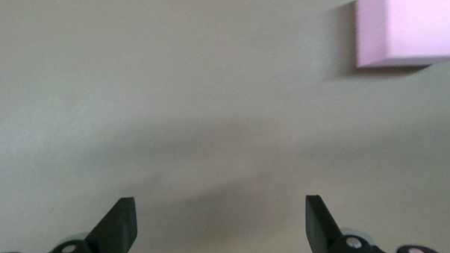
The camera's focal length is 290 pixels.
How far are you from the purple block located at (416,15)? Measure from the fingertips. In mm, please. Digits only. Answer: 170
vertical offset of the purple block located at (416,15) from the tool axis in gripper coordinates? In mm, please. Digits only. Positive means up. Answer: 108
